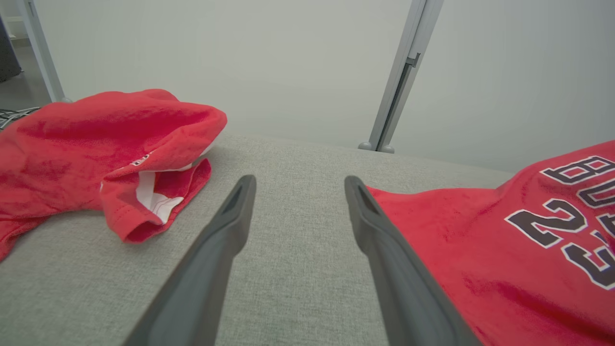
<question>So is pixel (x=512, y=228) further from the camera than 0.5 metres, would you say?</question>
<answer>no</answer>
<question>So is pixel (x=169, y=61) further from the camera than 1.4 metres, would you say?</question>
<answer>no</answer>
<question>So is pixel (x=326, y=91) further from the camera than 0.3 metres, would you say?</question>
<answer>yes</answer>
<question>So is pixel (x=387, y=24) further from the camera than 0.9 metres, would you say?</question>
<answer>no</answer>
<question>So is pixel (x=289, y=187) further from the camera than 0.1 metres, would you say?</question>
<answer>yes</answer>
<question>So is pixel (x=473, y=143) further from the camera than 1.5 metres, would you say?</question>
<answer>no</answer>
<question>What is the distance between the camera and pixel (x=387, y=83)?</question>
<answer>roughly 0.647 metres</answer>
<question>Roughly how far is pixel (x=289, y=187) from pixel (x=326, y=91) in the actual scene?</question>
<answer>roughly 0.454 metres</answer>
